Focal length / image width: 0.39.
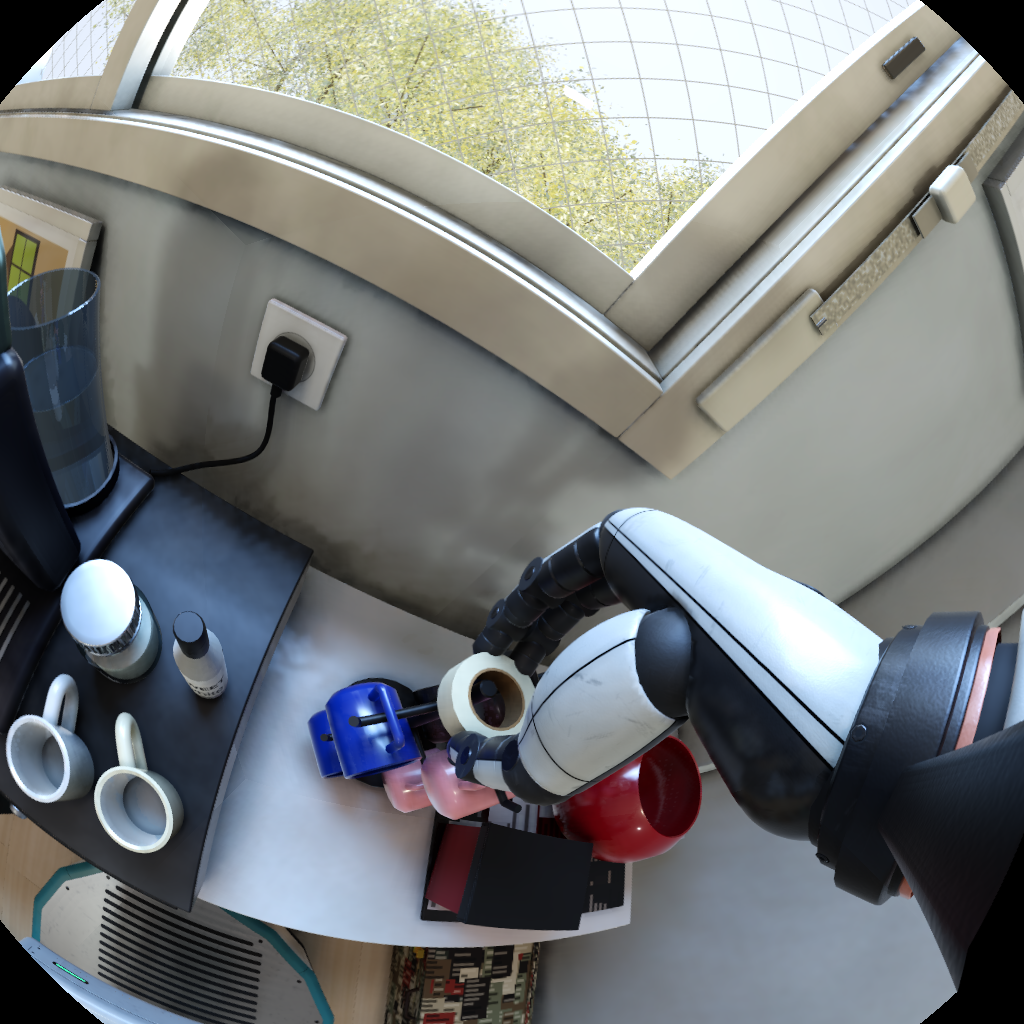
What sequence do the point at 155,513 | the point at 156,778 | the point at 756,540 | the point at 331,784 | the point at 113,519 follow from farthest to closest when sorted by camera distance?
1. the point at 756,540
2. the point at 331,784
3. the point at 155,513
4. the point at 113,519
5. the point at 156,778

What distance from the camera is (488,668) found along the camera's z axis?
8.74 inches

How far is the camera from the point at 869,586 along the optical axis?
0.46 meters

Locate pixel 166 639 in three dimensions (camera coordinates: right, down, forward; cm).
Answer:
(-25.6, 9.5, 20.2)

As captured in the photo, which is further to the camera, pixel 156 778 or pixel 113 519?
pixel 113 519

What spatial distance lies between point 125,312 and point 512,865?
2.260ft

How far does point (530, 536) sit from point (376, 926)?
17.96 inches

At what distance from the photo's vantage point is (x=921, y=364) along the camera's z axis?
22.5 cm

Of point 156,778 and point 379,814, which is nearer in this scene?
point 156,778

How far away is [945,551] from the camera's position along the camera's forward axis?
1.121 feet

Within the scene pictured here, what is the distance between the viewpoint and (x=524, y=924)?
20.5 cm

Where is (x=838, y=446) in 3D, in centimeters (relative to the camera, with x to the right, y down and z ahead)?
(34.3, -6.9, 31.1)

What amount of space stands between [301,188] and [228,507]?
0.27 meters

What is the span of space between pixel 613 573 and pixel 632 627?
4.2cm

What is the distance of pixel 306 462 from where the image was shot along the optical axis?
1.278 feet

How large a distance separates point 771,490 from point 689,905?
796mm

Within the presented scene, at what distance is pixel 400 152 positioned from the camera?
0.22 metres

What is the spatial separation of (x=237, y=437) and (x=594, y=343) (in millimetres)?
390

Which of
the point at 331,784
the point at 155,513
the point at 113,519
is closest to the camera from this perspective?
the point at 113,519

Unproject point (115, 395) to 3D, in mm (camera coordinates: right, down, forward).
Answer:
(-542, -159, 326)

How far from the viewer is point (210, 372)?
0.31m

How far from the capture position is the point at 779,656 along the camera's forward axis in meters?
0.06
